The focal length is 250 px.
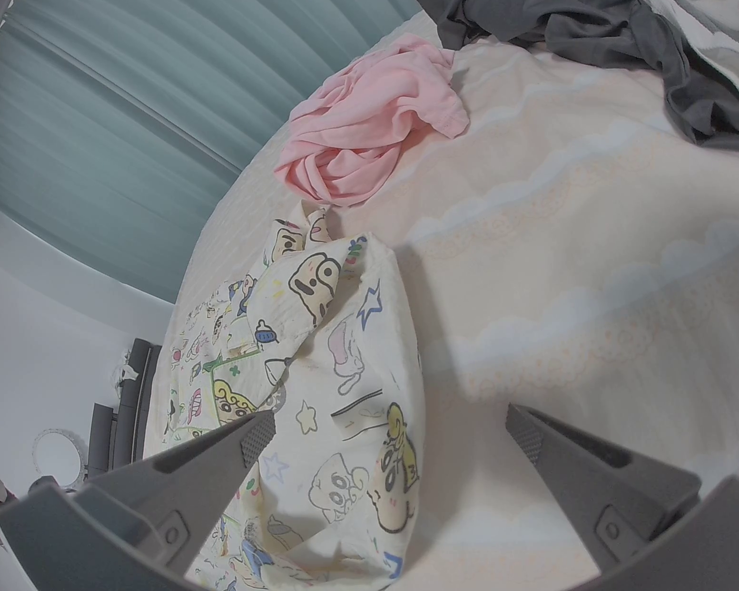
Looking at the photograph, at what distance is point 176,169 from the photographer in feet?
3.722

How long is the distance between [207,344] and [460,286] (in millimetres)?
398

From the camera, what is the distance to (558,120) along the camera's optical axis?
10.7 cm

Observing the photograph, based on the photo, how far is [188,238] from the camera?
5.112 ft

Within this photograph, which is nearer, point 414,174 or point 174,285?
point 414,174

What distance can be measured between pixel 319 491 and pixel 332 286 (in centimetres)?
12.1

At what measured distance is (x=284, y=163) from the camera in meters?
0.198

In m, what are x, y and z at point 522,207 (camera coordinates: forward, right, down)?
(0.110, 0.079, -0.046)

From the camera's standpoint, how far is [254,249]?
36.5cm

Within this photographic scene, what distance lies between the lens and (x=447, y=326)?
0.115m

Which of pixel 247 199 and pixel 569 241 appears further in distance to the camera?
pixel 247 199

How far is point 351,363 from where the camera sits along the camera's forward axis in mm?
139

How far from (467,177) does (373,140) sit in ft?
0.295

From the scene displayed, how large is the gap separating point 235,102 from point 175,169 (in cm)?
55.3

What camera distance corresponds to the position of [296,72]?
894mm

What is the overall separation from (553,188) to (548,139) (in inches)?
1.60

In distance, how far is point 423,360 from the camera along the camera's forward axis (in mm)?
116

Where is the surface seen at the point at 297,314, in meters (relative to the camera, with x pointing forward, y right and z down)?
(0.153, -0.046, 0.012)

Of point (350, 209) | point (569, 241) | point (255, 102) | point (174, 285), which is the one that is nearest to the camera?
point (569, 241)

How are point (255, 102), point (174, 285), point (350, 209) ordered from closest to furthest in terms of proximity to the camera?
point (350, 209) < point (255, 102) < point (174, 285)

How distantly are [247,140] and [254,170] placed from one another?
0.591 metres

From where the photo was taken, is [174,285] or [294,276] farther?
[174,285]

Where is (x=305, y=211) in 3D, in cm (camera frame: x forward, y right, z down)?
(22.1, -6.0, -7.9)
